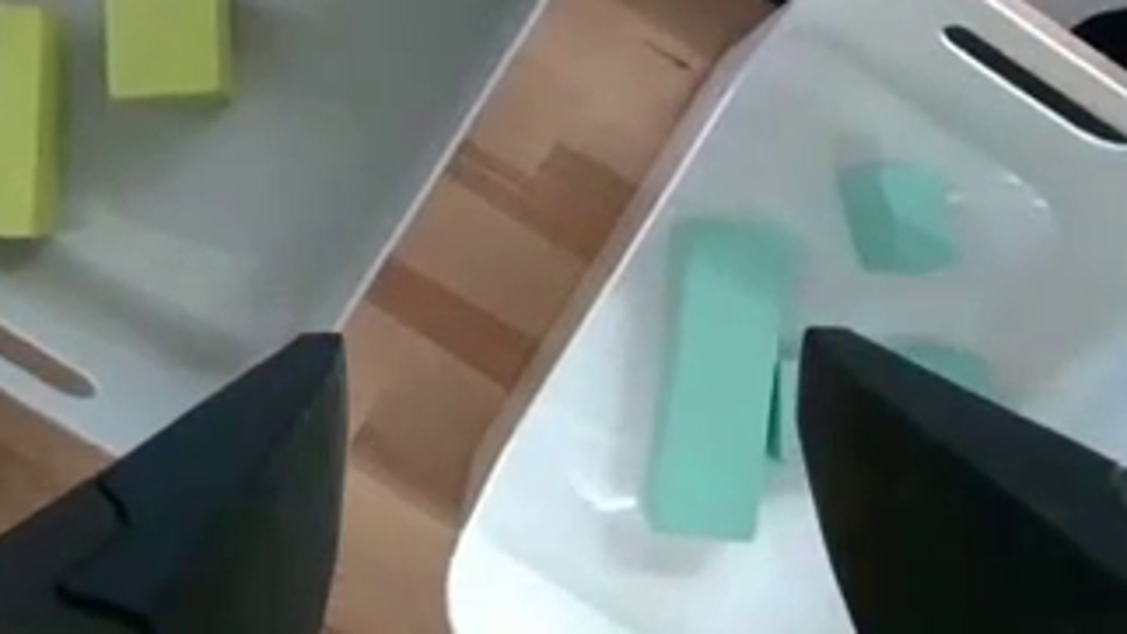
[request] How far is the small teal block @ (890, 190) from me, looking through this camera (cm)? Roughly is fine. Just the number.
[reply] 35
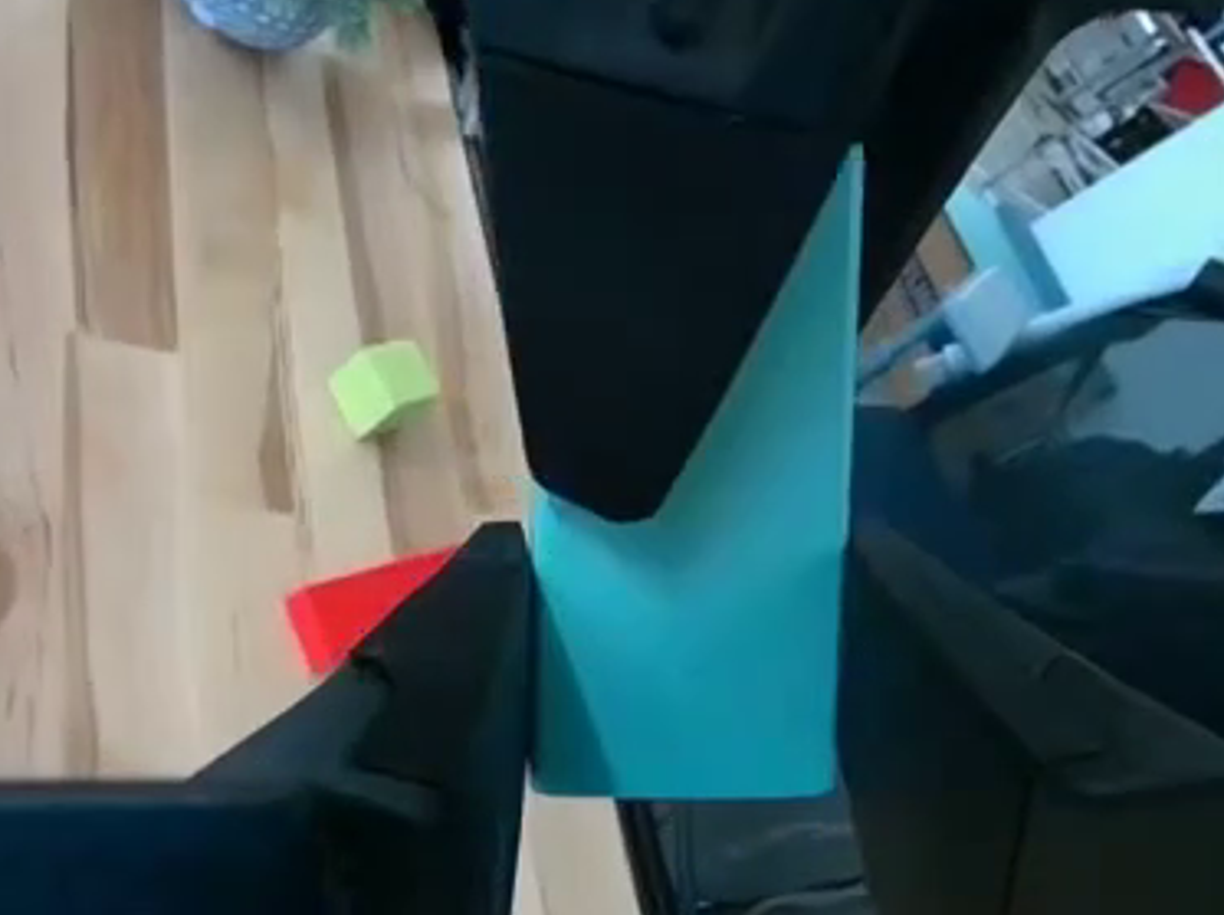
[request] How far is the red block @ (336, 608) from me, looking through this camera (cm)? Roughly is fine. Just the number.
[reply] 40
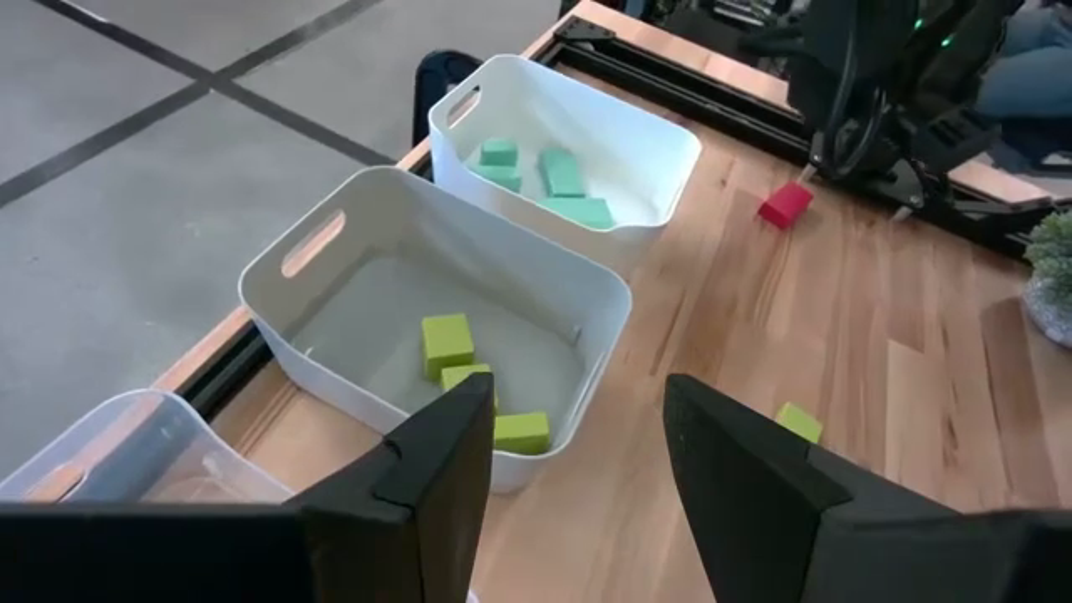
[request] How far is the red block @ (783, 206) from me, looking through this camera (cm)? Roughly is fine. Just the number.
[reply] 53
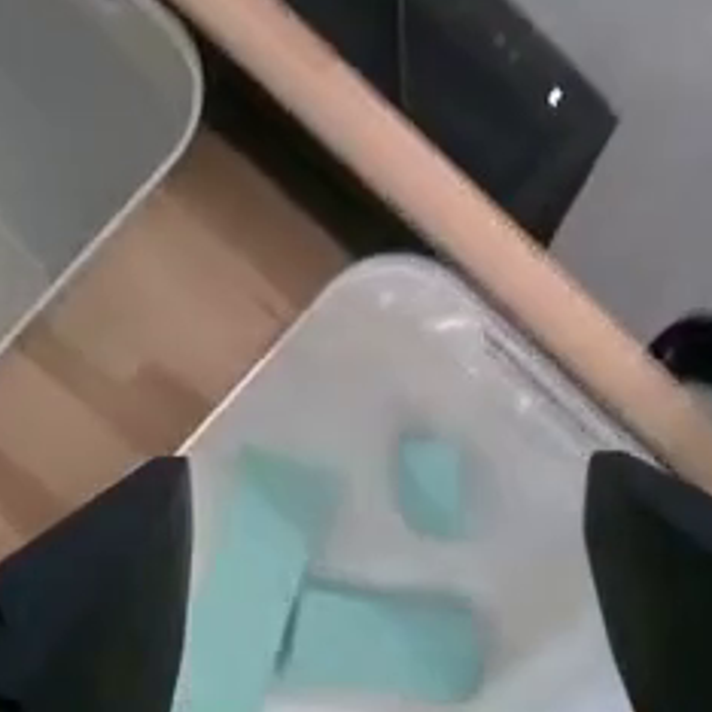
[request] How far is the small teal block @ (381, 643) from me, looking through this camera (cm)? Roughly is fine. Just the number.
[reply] 33
